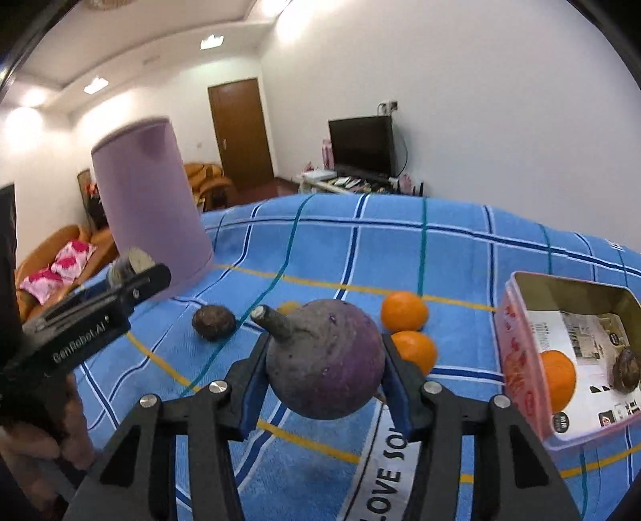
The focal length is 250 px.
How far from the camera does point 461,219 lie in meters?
0.240

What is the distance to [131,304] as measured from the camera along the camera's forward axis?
4.50 inches

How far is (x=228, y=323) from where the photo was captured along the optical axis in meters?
0.208

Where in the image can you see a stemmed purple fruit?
(327, 361)

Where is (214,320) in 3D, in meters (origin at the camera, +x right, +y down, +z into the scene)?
(-0.097, 0.039, 0.201)

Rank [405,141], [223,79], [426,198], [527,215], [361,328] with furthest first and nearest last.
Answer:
1. [223,79]
2. [405,141]
3. [527,215]
4. [426,198]
5. [361,328]

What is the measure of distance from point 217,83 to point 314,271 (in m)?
4.594

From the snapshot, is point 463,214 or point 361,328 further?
point 463,214

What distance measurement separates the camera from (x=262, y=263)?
309mm

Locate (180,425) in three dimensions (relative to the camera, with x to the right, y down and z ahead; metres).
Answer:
(-0.047, 0.049, 0.060)

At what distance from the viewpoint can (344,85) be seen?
1.695 m

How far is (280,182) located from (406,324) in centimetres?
438.7

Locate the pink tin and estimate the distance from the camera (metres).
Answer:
(517, 361), 0.124 metres

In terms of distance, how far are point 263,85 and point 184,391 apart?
4.733m

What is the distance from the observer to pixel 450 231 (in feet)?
0.782

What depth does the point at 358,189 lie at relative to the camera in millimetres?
1650

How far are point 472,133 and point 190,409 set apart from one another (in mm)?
1490

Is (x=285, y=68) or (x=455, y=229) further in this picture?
(x=285, y=68)

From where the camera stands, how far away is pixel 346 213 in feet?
0.951
